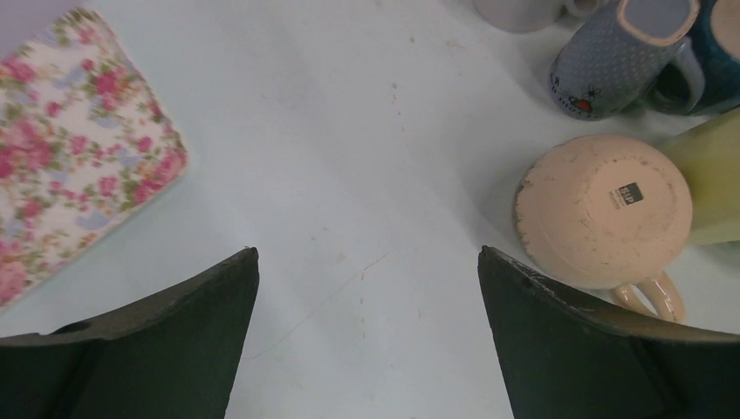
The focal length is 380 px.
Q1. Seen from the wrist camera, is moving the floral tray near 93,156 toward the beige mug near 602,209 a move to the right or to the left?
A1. right

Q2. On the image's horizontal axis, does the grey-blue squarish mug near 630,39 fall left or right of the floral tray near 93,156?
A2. right

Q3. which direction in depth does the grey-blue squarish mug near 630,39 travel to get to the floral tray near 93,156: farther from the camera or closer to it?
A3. farther

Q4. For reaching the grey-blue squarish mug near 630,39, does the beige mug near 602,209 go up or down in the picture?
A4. up

